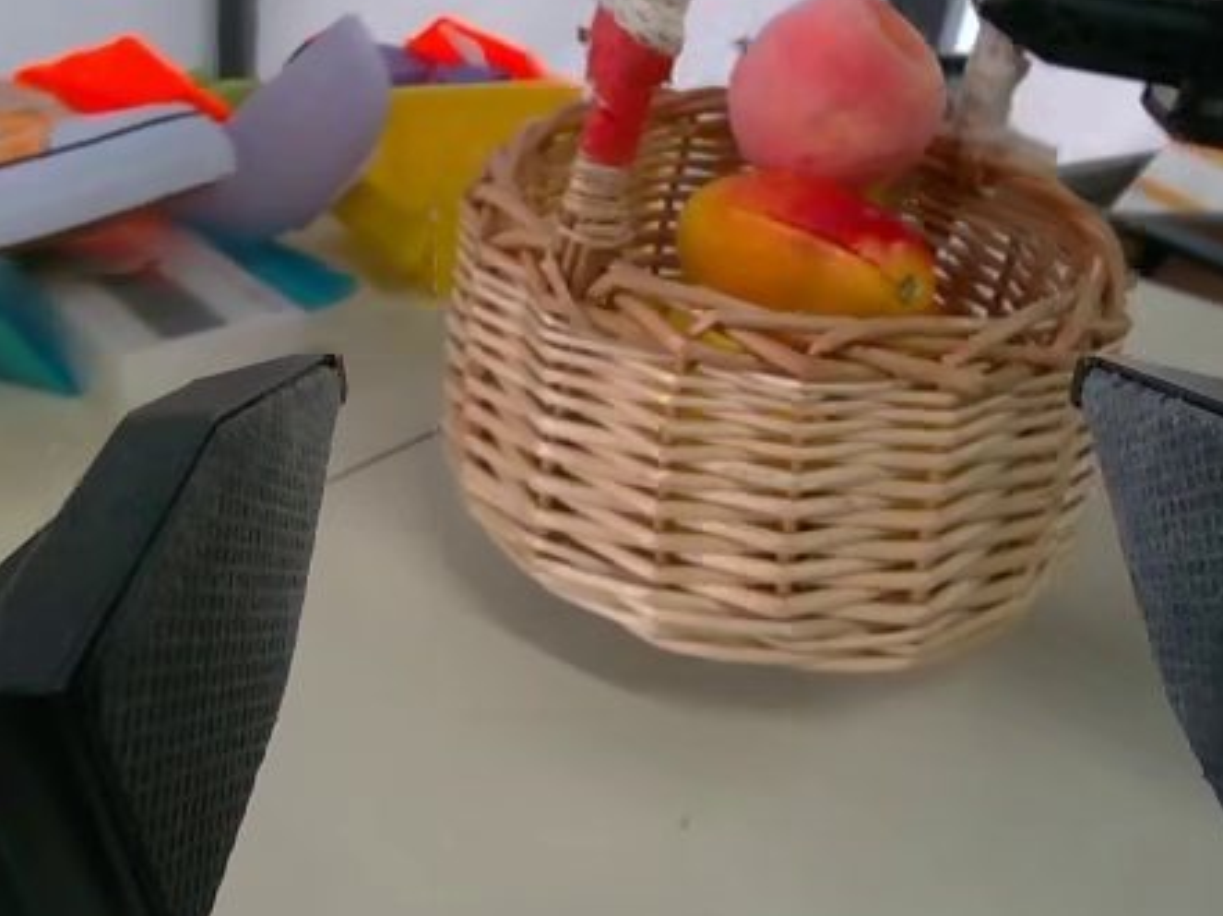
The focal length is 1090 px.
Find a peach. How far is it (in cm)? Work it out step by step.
Location: (839, 87)
Edge pixels: (737, 62), (945, 107)
Span in the image = √((945 - 737)² + (107 - 62)²) = 213 px
Actual span ≈ 6.8 cm
Depth = focal length × actual span / span in the image = 1090 × 6.8 / 213 = 34.8 cm
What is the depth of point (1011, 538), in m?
0.282
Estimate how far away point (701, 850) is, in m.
0.262
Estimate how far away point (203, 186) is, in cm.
48.6
